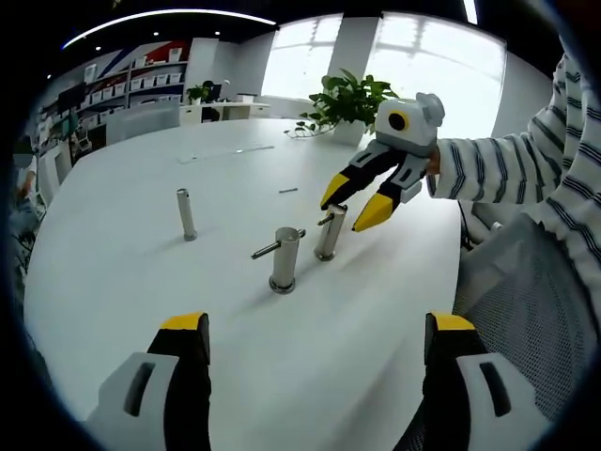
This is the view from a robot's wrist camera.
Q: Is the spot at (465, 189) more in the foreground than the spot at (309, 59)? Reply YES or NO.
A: YES
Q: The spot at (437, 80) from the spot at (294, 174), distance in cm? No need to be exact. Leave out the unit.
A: 247
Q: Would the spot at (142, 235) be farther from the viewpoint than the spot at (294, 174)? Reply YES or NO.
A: NO
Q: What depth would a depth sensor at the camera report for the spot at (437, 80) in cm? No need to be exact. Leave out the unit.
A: 150
